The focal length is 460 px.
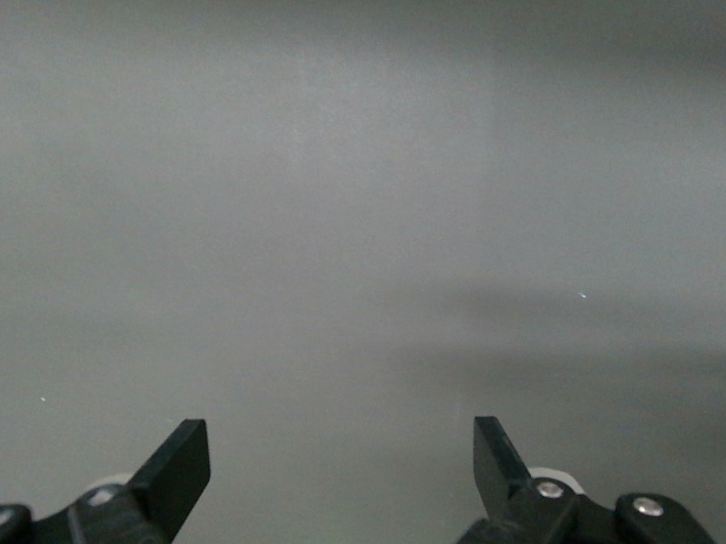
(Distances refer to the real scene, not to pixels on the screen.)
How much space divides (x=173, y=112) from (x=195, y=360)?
0.999 ft

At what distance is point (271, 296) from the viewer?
557 mm

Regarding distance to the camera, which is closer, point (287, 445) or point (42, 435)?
point (287, 445)

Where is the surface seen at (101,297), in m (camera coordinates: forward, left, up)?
(0.590, 0.337, -0.033)

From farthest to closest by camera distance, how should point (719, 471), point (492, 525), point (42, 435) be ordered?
point (42, 435)
point (719, 471)
point (492, 525)

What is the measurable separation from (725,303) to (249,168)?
0.552 m

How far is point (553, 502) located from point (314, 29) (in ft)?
1.681

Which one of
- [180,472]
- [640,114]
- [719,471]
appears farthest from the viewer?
[719,471]

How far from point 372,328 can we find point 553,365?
8.51 inches

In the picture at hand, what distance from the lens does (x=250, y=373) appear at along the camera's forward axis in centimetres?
58.0

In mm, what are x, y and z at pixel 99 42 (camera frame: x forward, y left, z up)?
(529, 304, 265)

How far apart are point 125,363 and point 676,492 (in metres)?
0.709

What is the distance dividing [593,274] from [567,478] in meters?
0.256

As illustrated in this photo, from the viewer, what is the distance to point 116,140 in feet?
1.795

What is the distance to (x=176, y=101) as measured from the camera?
1.733 feet

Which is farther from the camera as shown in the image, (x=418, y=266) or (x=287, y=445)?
(x=287, y=445)

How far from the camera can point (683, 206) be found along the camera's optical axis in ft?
1.554

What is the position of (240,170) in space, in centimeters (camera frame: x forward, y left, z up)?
(53.3, 14.3, 11.8)

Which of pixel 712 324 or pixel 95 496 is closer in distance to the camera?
pixel 95 496

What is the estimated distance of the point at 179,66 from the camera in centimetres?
52.1

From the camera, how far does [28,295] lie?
1.982 feet

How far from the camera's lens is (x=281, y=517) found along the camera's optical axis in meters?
0.615

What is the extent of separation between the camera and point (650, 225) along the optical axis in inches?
18.97
